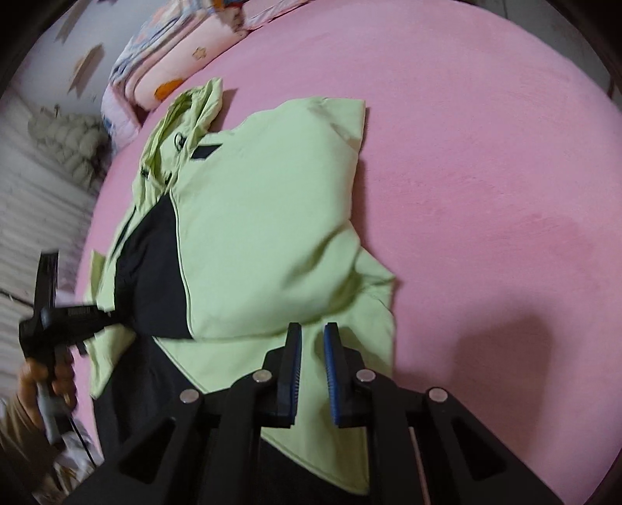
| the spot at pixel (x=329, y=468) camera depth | 10.0 cm |
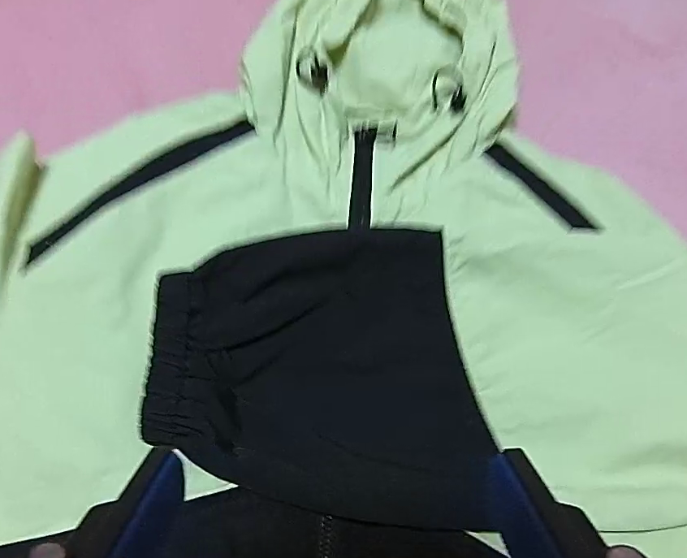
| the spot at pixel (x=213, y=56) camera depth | 45.4 cm |
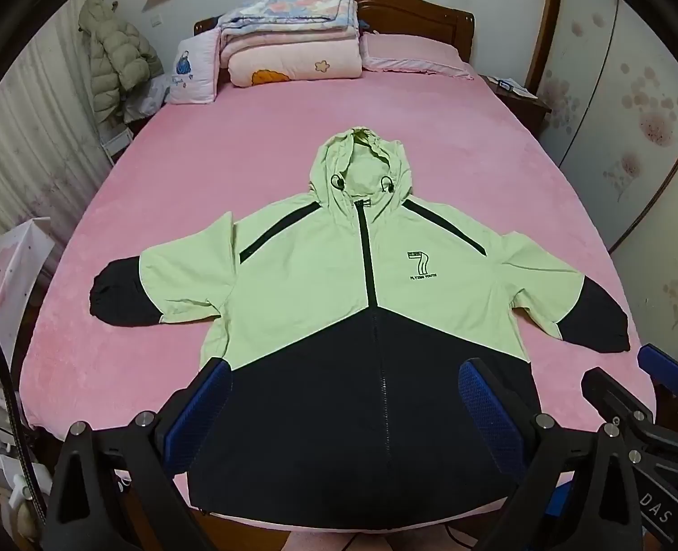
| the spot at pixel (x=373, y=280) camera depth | 47.7 cm |
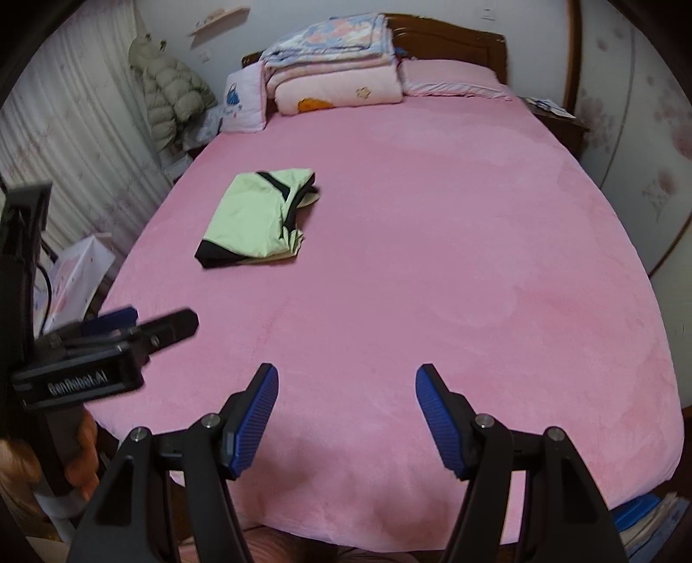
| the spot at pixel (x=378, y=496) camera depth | 29.9 cm |
